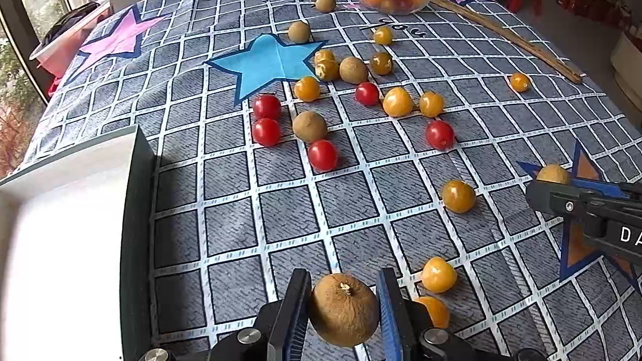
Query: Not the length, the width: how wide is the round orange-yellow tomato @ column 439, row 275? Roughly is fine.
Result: roughly 2 cm
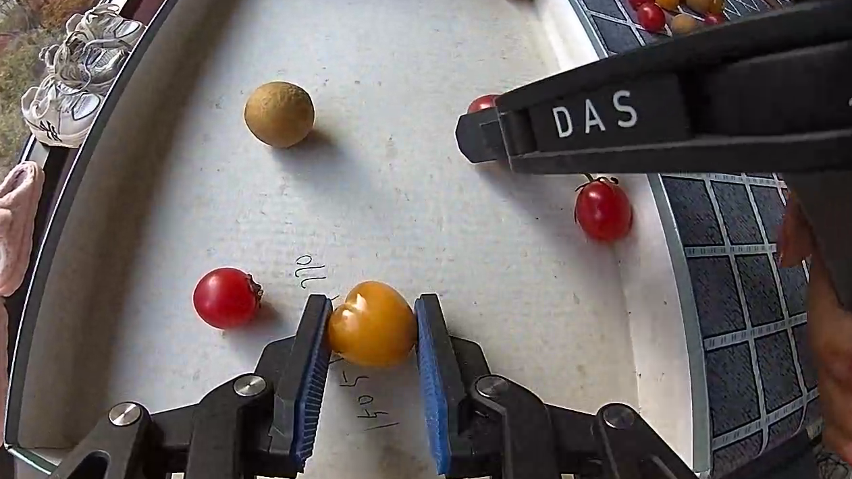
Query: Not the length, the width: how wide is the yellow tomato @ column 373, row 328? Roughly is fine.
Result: roughly 2 cm
